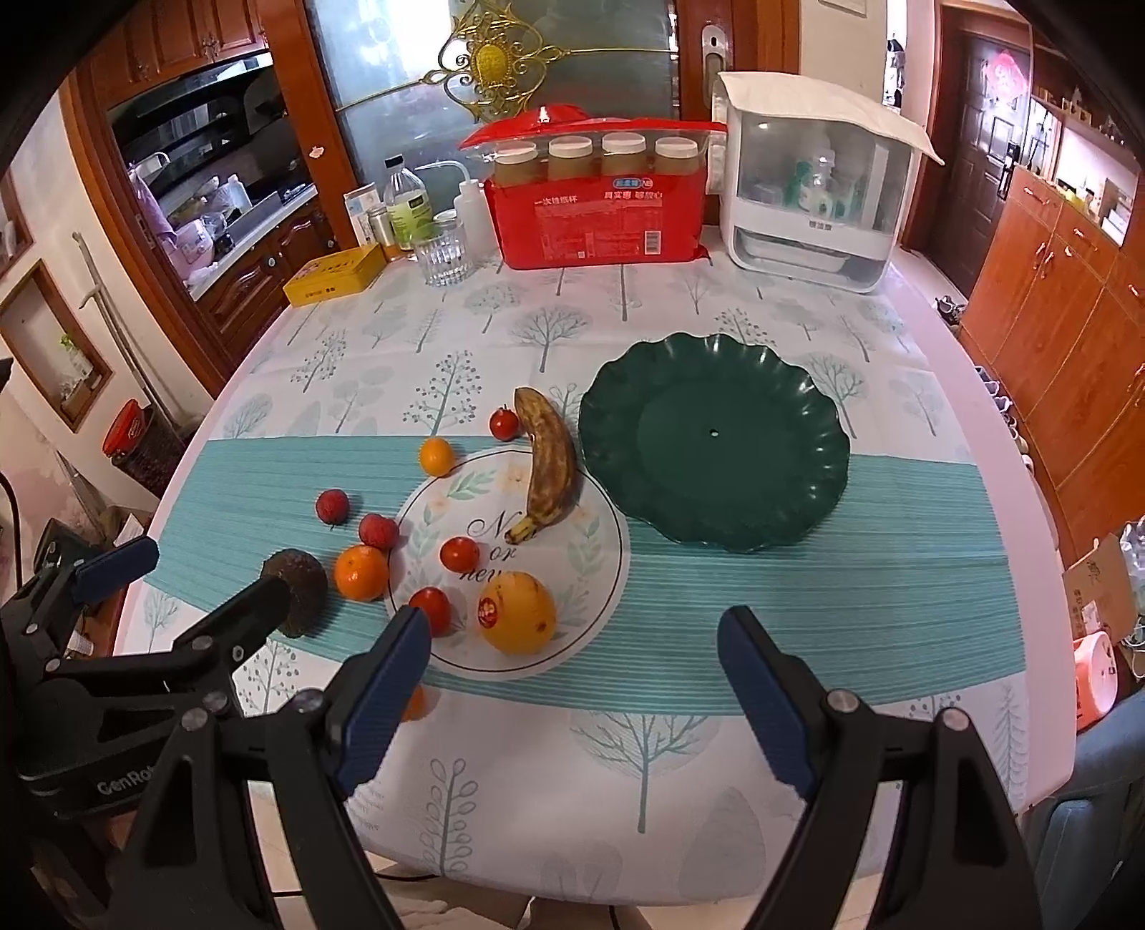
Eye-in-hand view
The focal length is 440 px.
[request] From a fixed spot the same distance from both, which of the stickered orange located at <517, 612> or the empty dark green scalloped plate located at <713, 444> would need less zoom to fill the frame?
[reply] the empty dark green scalloped plate
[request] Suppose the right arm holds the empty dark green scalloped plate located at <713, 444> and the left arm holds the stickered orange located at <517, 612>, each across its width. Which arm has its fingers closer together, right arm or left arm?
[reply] left arm
